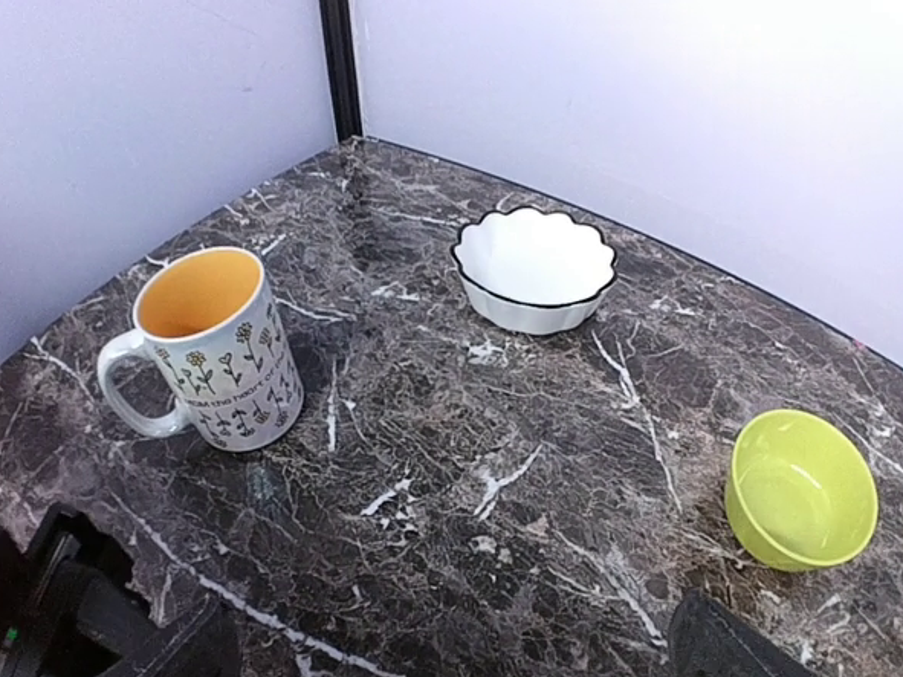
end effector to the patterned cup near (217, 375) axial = 19 cm
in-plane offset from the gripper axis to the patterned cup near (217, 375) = left by 14 cm, down by 4 cm
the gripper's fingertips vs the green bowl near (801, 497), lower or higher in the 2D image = lower
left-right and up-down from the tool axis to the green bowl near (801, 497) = right by 24 cm, down by 12 cm
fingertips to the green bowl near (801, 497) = 32 cm
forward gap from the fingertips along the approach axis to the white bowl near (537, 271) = 40 cm
